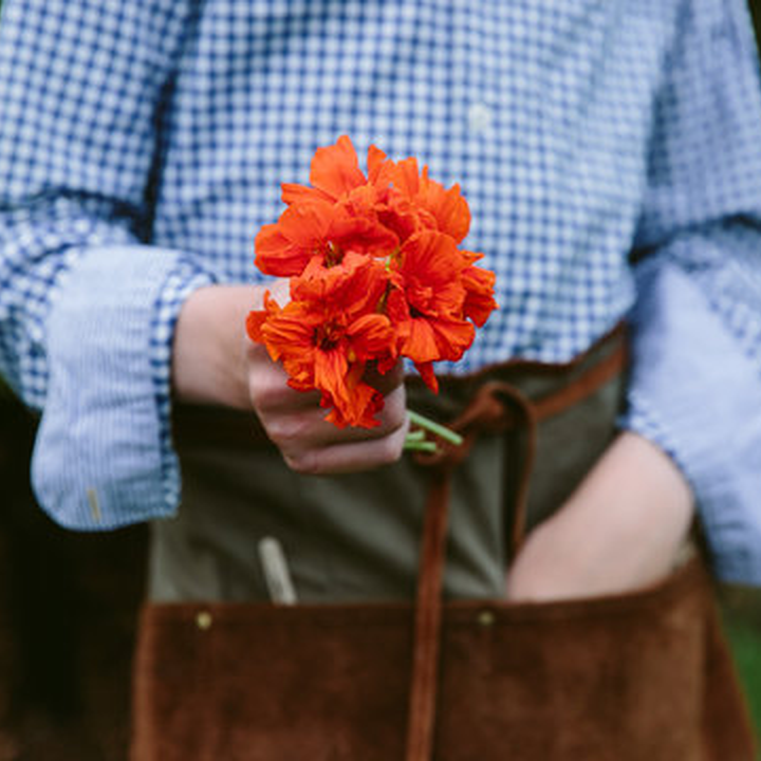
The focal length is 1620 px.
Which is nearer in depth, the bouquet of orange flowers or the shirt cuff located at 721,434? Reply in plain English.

It's the bouquet of orange flowers.

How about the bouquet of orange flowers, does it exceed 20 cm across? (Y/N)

N

